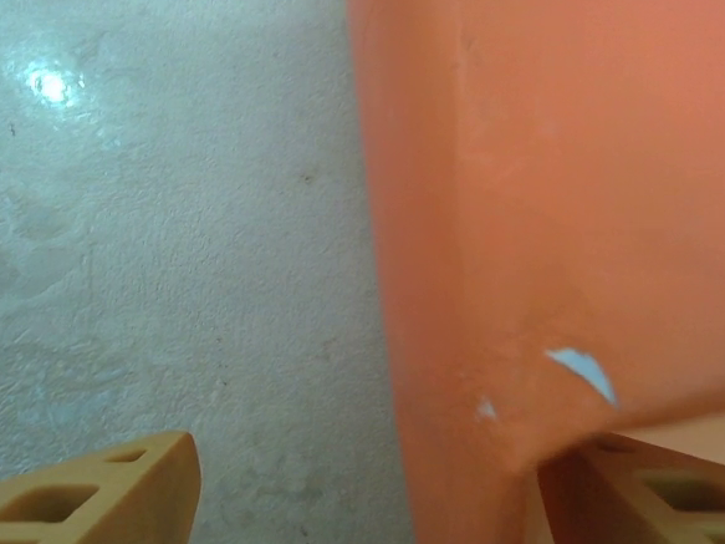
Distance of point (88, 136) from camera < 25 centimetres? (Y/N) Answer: Y.
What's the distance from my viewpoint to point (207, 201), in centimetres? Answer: Maybe 13 centimetres.
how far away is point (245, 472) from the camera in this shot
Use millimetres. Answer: About 112 millimetres.
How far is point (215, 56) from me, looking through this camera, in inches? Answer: It's roughly 6 inches from the lens.
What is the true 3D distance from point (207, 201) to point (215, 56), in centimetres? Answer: Somewhere around 5 centimetres.
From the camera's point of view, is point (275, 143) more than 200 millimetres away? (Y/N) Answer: N.
